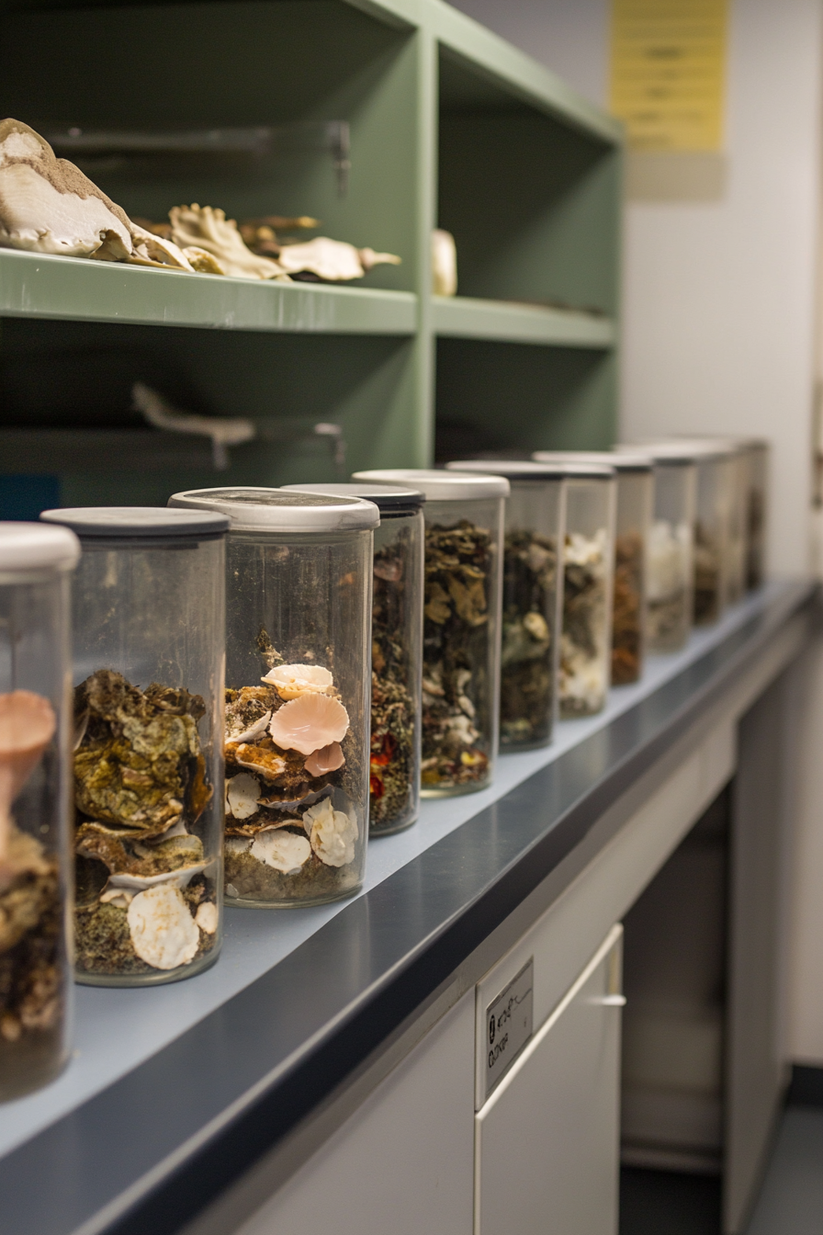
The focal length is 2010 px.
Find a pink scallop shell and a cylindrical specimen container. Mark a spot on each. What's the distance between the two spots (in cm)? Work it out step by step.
Pink scallop shell: at (310, 724), depth: about 107.8 cm
Cylindrical specimen container: at (148, 740), depth: about 99.1 cm
Difference across the image: about 7.6 cm
Depth difference = 107.8 - 99.1 = 8.7 cm
Straight-line distance = sqrt(difference across the image^2 + depth difference^2) = sqrt(7.6^2 + 8.7^2) = 11.6 cm
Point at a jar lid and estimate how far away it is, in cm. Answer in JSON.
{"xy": [283, 510], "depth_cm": 107.0}
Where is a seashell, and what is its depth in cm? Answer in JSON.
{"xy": [163, 928], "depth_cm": 99.4}
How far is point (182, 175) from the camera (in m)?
1.612
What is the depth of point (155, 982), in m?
0.997
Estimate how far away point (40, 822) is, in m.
0.889
